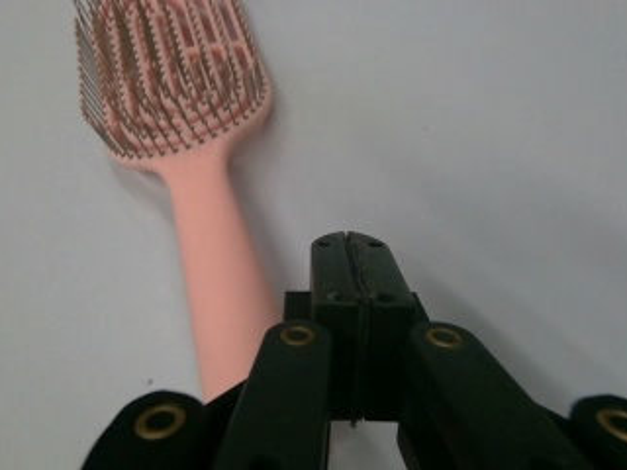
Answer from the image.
- Please give distance of point (371,47) from point (138,222). Give it in mm.
- approx. 123 mm
- Please give distance of point (96,63) from point (347,435). Give it in mm.
- approx. 181 mm
- Please give distance of point (565,241) from point (175,378). Give it in mm.
- approx. 135 mm
- Which of these two is further from the camera: point (175,378), point (371,47)?
- point (371,47)
